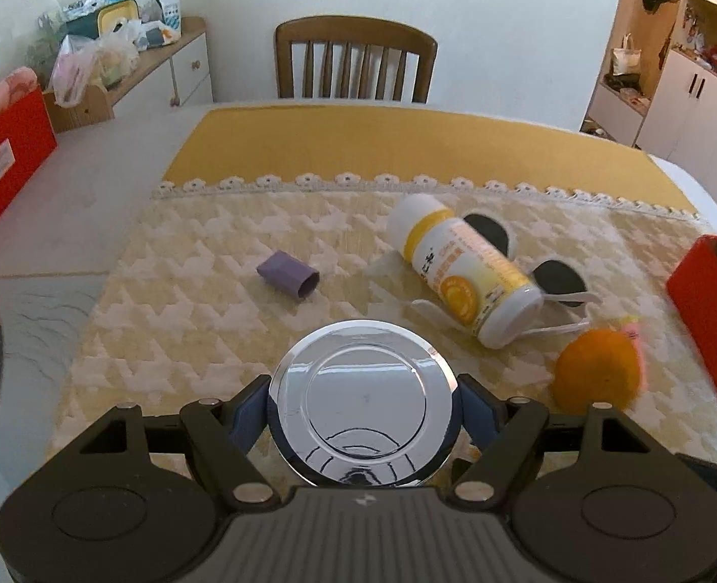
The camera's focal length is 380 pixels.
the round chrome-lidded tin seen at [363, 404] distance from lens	0.129 meters
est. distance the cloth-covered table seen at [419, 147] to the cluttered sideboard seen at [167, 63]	0.611 meters
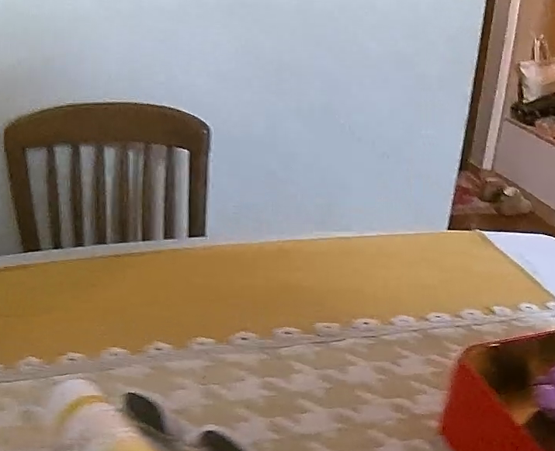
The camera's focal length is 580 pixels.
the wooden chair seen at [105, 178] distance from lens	1.185 meters
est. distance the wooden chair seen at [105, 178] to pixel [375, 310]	0.832 meters
